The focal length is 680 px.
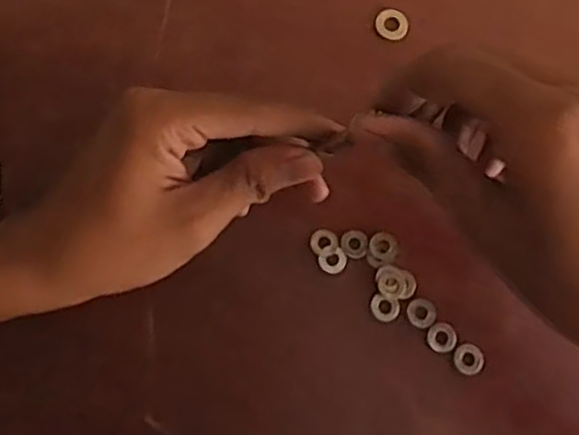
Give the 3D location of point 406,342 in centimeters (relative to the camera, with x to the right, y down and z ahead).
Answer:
(5.4, 5.7, 33.4)

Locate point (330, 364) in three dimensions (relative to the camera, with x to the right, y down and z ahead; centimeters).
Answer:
(1.8, 6.8, 33.5)

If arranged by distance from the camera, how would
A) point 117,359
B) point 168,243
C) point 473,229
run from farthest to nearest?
1. point 117,359
2. point 168,243
3. point 473,229

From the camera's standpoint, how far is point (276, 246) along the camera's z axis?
0.331 meters

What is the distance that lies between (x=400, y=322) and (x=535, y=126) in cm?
14.9

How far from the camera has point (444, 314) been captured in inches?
13.21

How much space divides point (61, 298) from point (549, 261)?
0.183 meters

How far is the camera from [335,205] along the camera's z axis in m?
0.335

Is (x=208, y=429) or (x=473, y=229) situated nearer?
(x=473, y=229)

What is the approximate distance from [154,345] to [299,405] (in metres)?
0.074

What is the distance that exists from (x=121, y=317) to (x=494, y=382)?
0.177 meters

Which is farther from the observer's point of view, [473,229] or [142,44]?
[142,44]

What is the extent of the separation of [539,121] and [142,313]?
197 mm

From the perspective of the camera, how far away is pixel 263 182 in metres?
0.288

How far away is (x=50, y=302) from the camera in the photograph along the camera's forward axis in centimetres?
27.6

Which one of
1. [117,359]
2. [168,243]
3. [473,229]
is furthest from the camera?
[117,359]

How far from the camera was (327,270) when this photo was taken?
333 mm

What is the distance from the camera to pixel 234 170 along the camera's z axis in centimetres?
28.3

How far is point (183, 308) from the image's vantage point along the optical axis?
12.76 inches

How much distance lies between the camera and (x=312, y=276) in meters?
0.333

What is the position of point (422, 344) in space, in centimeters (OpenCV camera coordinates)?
(6.1, 5.8, 33.4)

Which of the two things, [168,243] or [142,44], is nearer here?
[168,243]

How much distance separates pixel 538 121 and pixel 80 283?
0.592 feet
